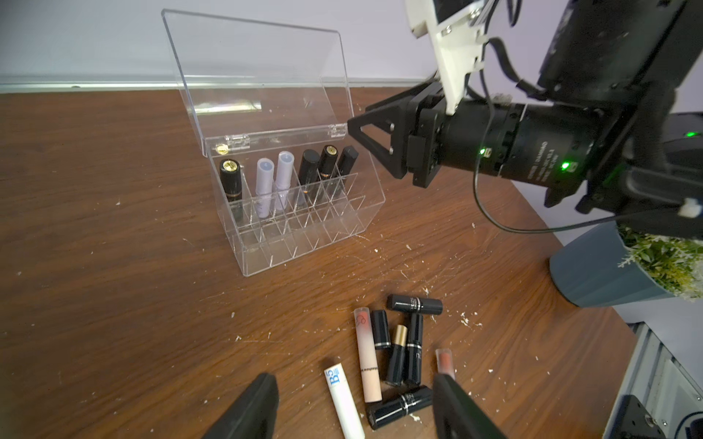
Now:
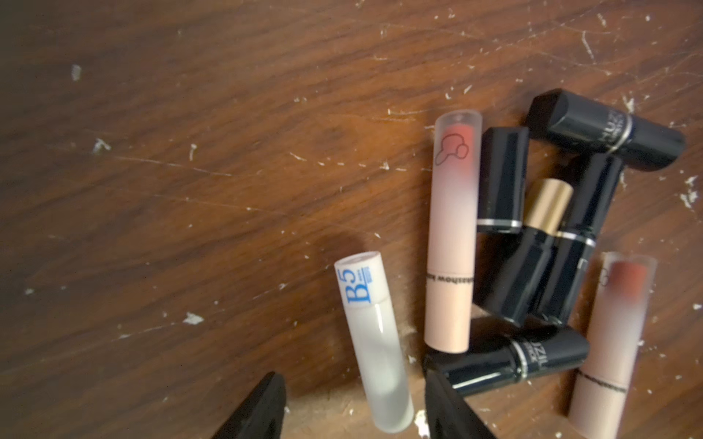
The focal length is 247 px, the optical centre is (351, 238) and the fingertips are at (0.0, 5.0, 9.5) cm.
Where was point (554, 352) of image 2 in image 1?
[418, 397]
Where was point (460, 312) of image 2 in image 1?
[375, 382]
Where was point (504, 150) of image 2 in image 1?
[378, 317]
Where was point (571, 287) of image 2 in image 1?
[417, 366]
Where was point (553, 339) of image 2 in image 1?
[417, 392]
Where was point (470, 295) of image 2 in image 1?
[377, 374]
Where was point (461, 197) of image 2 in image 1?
[366, 336]
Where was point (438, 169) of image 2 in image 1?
[357, 328]
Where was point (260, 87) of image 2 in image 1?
[292, 308]
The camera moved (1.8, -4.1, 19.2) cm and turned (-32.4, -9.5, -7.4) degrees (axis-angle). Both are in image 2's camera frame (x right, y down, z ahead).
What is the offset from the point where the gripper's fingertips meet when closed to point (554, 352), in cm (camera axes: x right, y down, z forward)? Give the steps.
Match in image 1: (418, 397)
Lens distortion: small
Without the rotation = (418, 397) rotated by (32.4, 9.5, 7.4) degrees = (439, 251)
Parallax in x = 439 - 554 = -115 px
Pixels from centre = 439 - 351 = 88 px
Depth = (focal length · move right - pixels from centre · move ahead) / parallax = (247 · 1.8 - 88 · 19.2) / (-115) = (444.6 - 1689.6) / (-115) = -1245 / (-115) = 10.8 cm
Right of the camera ≈ 8.9 cm
Down from the camera ≈ 4.6 cm
From the fingertips = (right, down, depth) - fingertips = (8.9, 4.6, 10.8) - (0.0, 5.0, 9.5) = (8.9, -0.4, 1.3) cm
Would closing now pinch that exact spot? no
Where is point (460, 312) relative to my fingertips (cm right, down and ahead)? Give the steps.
Match in image 1: (375, 382)
Lens distortion: small, but non-square pixels can throw off triangulation
Depth by eye ≈ 10.2 cm
Right of the camera ≈ 4.5 cm
Down from the camera ≈ 2.9 cm
From the fingertips = (right, down, depth) - fingertips = (4.5, 2.9, 10.2) - (0.0, 5.0, 9.5) = (4.5, -2.1, 0.7) cm
Would closing now pinch that exact spot? no
